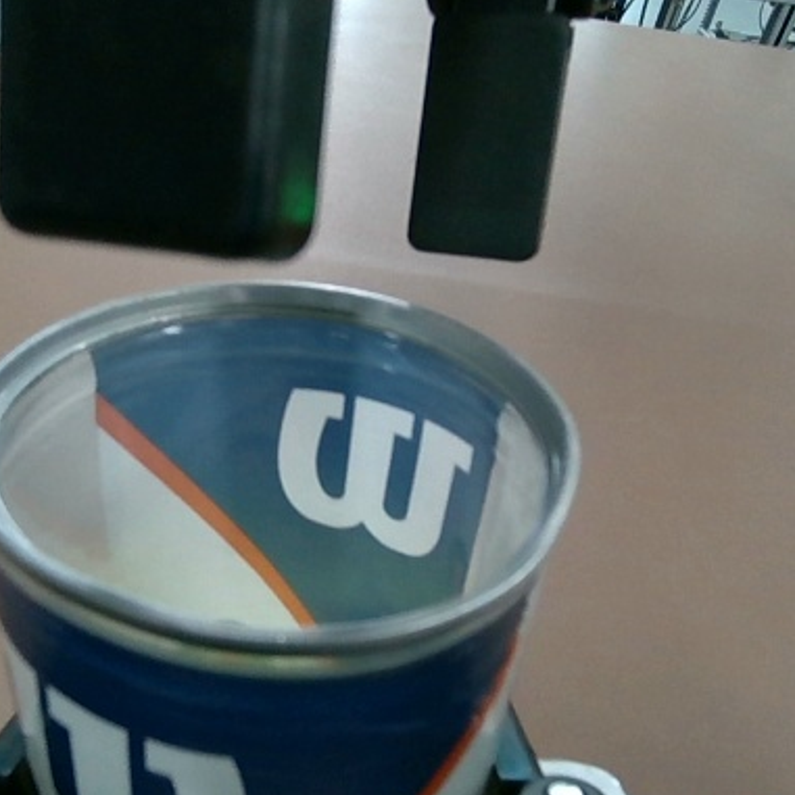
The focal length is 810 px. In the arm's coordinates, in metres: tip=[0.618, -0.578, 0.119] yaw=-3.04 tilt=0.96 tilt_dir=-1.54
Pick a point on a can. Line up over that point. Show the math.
Can: pixel (276, 608)
Where the gripper would land: (270, 734)
Error right in the image ≈ 0.000 m
Error up in the image ≈ 0.016 m
Image right, in the arm's axes = (cos(yaw), sin(yaw)) = (cos(-3.04), sin(-3.04)) = (-0.995, -0.101)
Image up, in the arm's axes = (-sin(yaw), cos(yaw)) = (0.101, -0.995)
Move = error right × image right + error up × image up = 0.000 × (-0.995, -0.101) + 0.016 × (0.101, -0.995) = (0.002, -0.016) m
New position = tip + move = (0.618, -0.578) + (0.002, -0.016) = (0.620, -0.594) m
Length of the move = √(0.002² + (-0.016)²) = 0.016 m
Already lined up (within 0.02 m)? 0.016 < 0.02, so yes
